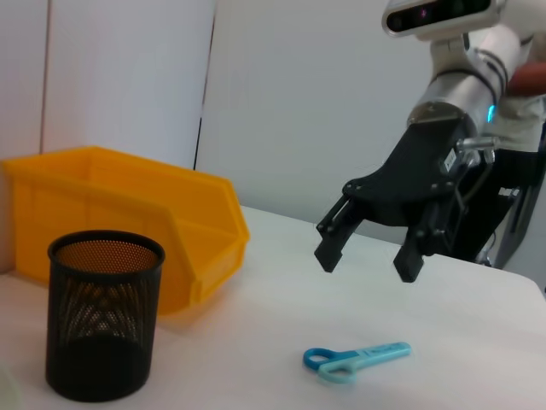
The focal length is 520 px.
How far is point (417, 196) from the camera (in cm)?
37.7
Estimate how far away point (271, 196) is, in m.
0.946
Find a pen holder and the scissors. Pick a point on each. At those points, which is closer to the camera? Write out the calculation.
Pen holder: at (105, 325), depth ≈ 36.7 cm
Scissors: at (354, 360), depth ≈ 47.7 cm
Compare the depths: 36.7 < 47.7
Closer: pen holder
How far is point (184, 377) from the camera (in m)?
0.426
